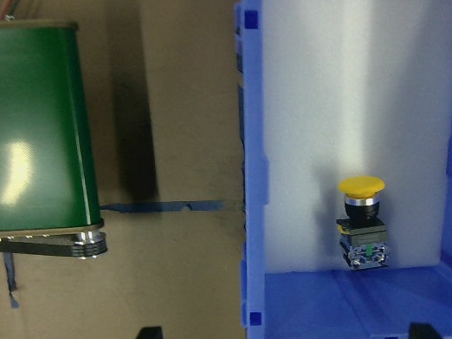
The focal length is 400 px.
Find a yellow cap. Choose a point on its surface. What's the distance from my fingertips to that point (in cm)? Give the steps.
Where the fingertips would meet: at (284, 337), depth: about 16.0 cm
Yellow cap: at (360, 186), depth: about 34.1 cm
Forward = object depth - fingertip depth = 34.1 - 16.0 = 18.1 cm
Right of the fingertips: about 7.7 cm
Down from the fingertips: about -6.0 cm
Straight-line distance = sqrt(forward^2 + right^2 + down^2) = sqrt(18.1^2 + 7.7^2 + (-6.0)^2) = 20.6 cm
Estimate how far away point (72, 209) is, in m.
0.318
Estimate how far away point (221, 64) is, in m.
0.367
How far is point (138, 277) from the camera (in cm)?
41.0
